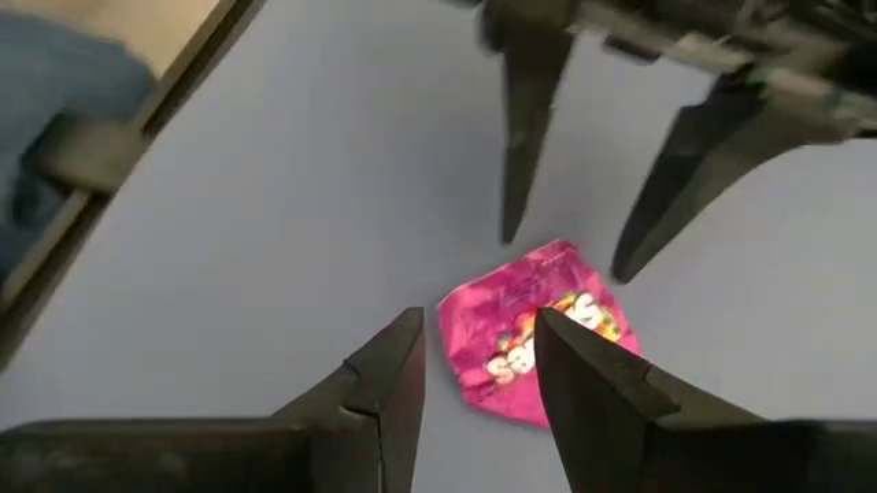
Hey, is the magenta candy packet within 3 centimetres of your fingertips right now? Reply YES or NO. -> NO
